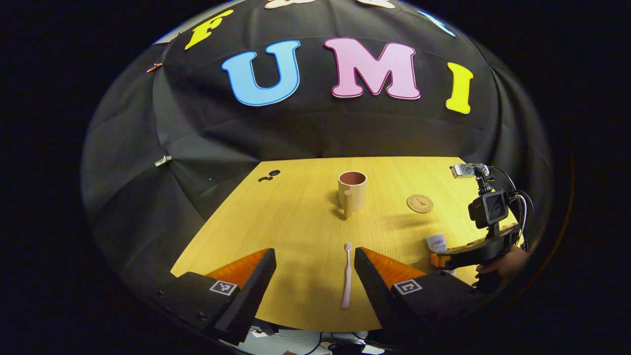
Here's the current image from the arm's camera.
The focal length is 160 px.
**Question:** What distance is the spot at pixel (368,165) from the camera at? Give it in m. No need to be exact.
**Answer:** 0.66

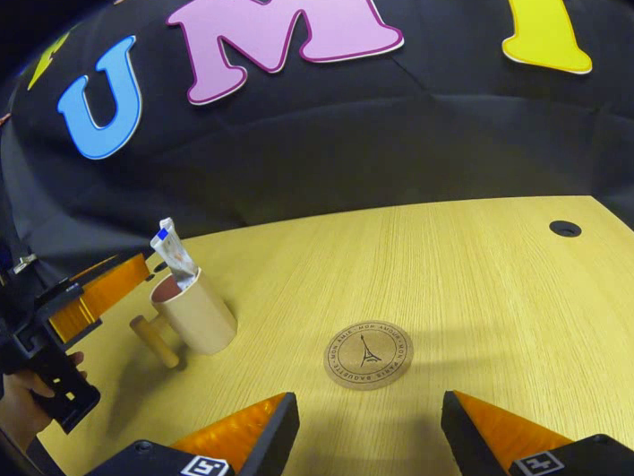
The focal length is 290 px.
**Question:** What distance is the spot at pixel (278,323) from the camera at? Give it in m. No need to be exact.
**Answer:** 0.35

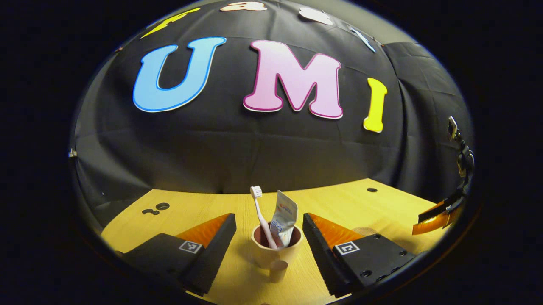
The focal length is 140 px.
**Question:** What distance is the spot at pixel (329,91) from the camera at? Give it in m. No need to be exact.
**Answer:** 0.40

